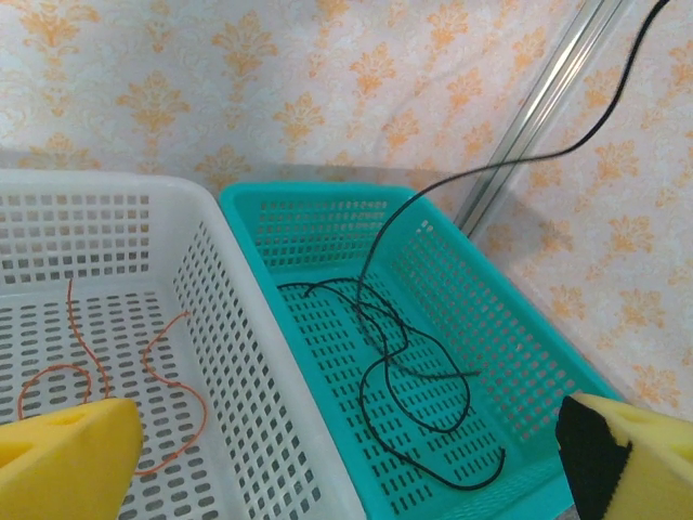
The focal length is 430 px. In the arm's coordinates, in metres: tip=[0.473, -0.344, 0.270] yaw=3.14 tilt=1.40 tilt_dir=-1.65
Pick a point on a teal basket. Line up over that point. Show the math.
Teal basket: at (476, 303)
Where the gripper would land: below the picture
Error right in the picture ≈ 0.211 m
Error up in the picture ≈ 0.284 m
Picture right, in the arm's axes = (cos(yaw), sin(yaw)) = (cos(3.14), sin(3.14)) = (-1.000, 0.002)
Picture up, in the arm's axes = (-sin(yaw), cos(yaw)) = (-0.002, -1.000)
Move = error right · picture right + error up · picture up = 0.211 · (-1.000, 0.002) + 0.284 · (-0.002, -1.000) = (-0.212, -0.284) m
Target = tip + move = (0.473, -0.344) + (-0.212, -0.284) = (0.261, -0.628) m
Length of the move = √((-0.212)² + (-0.284)²) = 0.354 m
Lined up before moving (within 0.02 m)? 0.354 ≥ 0.02, so no
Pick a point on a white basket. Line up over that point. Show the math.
White basket: at (233, 324)
Where the gripper would land: below the picture
Error right in the picture ≈ -0.029 m
Error up in the picture ≈ 0.174 m
Picture right, in the arm's axes = (cos(yaw), sin(yaw)) = (cos(3.14), sin(3.14)) = (-1.000, 0.002)
Picture up, in the arm's axes = (-sin(yaw), cos(yaw)) = (-0.002, -1.000)
Move = error right · picture right + error up · picture up = -0.029 · (-1.000, 0.002) + 0.174 · (-0.002, -1.000) = (0.029, -0.174) m
Target = tip + move = (0.473, -0.344) + (0.029, -0.174) = (0.502, -0.518) m
Length of the move = √(0.029² + (-0.174)²) = 0.176 m
Lined up before moving (within 0.02 m)? 0.176 ≥ 0.02, so no
